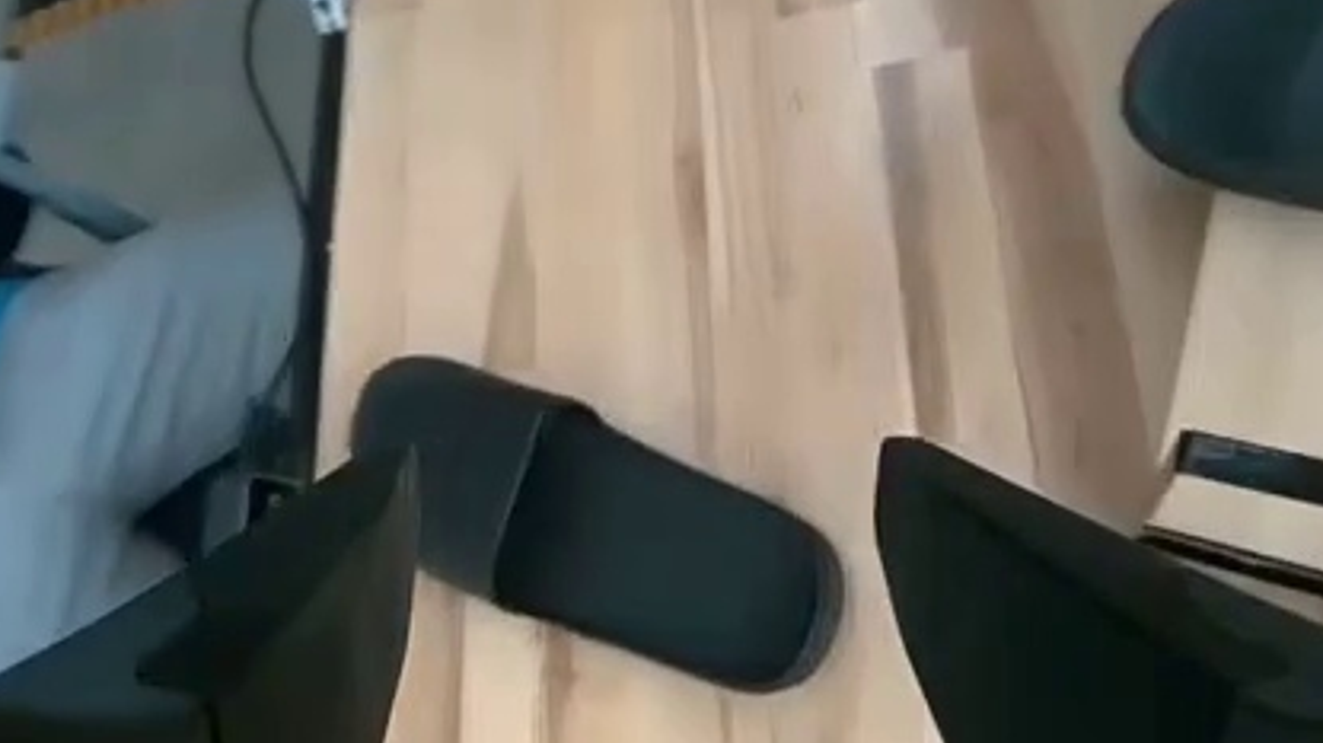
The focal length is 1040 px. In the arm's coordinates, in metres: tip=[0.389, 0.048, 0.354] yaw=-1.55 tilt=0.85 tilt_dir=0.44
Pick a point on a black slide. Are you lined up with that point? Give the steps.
Black slide: pixel (581, 527)
Where the gripper would land, going straight down: (959, 673)
Offset right in the picture ≈ -0.149 m
Offset up in the picture ≈ 0.063 m
Picture right, in the arm's axes = (cos(yaw), sin(yaw)) = (cos(-1.55), sin(-1.55)) = (0.021, -1.000)
Picture up, in the arm's axes = (-sin(yaw), cos(yaw)) = (1.000, 0.021)
Move = offset right * picture right + offset up * picture up = -0.149 * (0.021, -1.000) + 0.063 * (1.000, 0.021) = (0.060, 0.150) m
Target = tip + move = (0.389, 0.048) + (0.060, 0.150) = (0.449, 0.198) m
Length of the move = sqrt(0.060^2 + 0.150^2) = 0.162 m
Lined up (within 0.02 m)? 0.162 >= 0.02, so no
